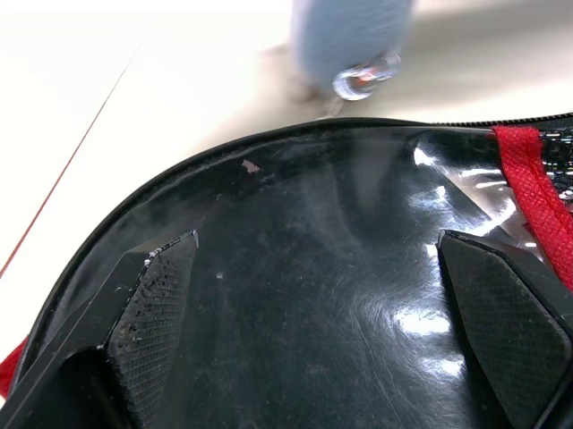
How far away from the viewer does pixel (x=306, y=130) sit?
129 millimeters
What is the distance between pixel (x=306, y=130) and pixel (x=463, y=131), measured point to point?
53 millimeters
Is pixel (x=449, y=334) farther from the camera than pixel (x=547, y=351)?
yes
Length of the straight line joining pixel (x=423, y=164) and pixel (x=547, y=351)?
71 millimeters
